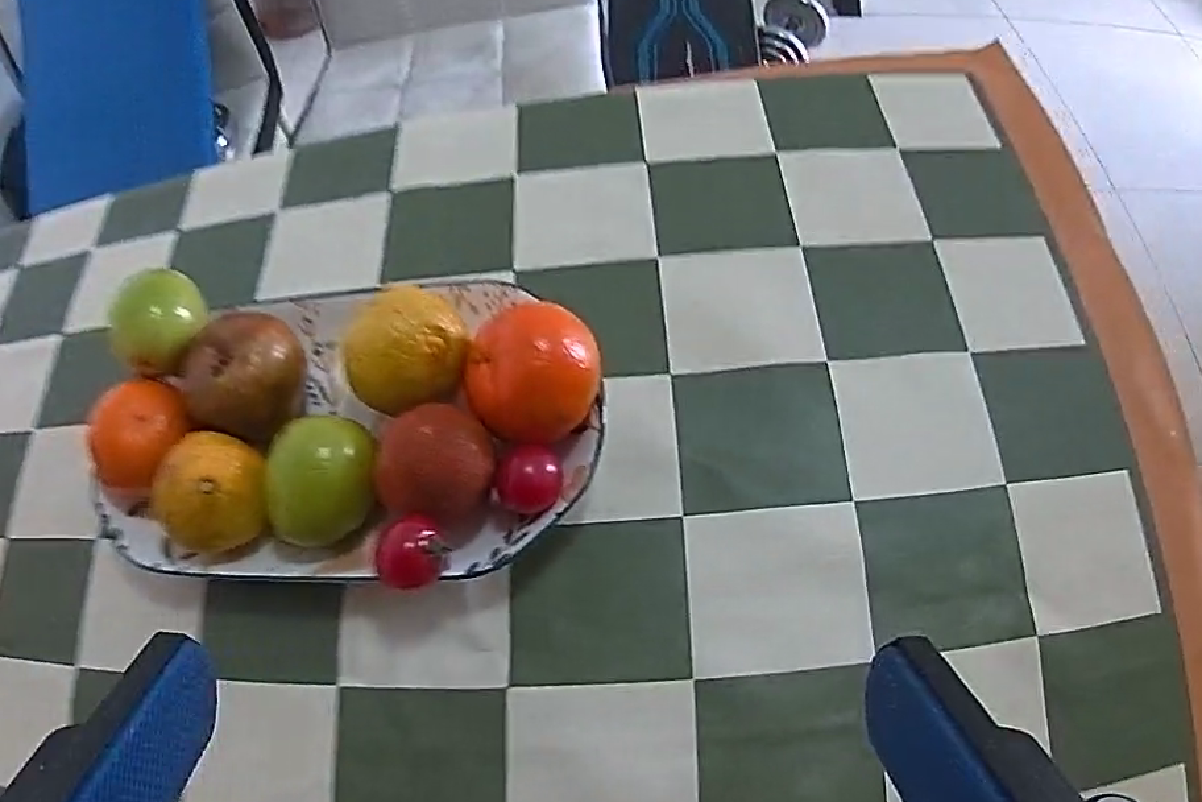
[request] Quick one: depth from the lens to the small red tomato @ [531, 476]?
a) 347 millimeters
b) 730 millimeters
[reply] a
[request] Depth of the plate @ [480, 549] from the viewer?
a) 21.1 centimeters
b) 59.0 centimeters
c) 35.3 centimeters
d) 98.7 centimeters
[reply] c
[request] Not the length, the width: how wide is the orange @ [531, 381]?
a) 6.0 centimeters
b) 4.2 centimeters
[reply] a
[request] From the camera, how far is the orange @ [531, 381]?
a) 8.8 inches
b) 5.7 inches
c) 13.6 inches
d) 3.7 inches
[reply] c
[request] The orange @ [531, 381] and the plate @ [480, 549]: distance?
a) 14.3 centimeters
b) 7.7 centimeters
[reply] b
